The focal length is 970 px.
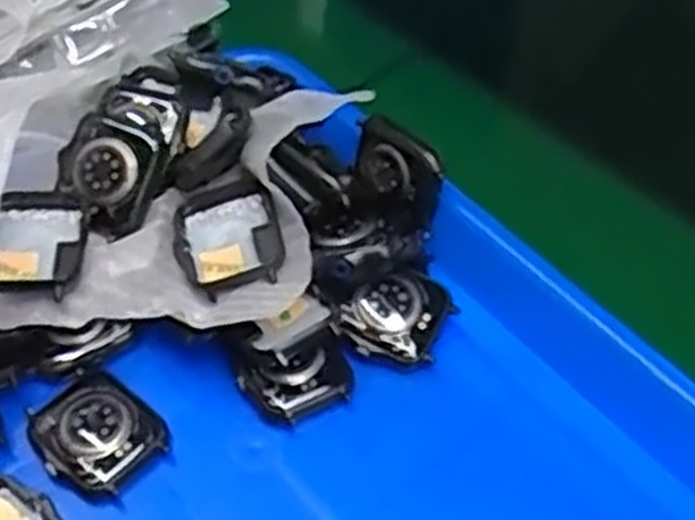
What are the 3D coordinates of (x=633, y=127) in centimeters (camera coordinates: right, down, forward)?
(27.3, -12.6, 92.6)

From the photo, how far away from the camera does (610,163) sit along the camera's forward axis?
947 mm

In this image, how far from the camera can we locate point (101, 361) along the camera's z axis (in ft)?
1.178

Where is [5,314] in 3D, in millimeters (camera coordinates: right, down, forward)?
(-119, 19, 335)

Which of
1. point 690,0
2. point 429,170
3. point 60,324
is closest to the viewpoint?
point 60,324

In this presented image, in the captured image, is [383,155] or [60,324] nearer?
[60,324]

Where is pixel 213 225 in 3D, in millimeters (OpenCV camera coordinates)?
(-51, -13, 366)

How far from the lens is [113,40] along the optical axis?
39.7 cm

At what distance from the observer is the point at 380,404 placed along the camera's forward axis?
0.351 metres

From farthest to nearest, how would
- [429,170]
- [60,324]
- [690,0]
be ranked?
[690,0]
[429,170]
[60,324]

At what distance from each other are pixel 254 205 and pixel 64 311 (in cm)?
8.1

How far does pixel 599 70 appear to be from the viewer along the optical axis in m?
0.910

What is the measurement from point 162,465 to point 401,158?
0.147 metres

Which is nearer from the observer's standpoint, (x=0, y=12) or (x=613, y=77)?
(x=0, y=12)

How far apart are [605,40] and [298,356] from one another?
0.652 m

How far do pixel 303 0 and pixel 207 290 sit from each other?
31.15 inches

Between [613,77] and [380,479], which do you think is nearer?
[380,479]

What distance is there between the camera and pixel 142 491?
33.0 cm

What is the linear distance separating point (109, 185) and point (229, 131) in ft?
0.164

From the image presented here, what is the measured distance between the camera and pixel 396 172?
38.1 cm

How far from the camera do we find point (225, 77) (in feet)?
1.286

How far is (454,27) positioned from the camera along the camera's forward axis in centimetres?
88.9
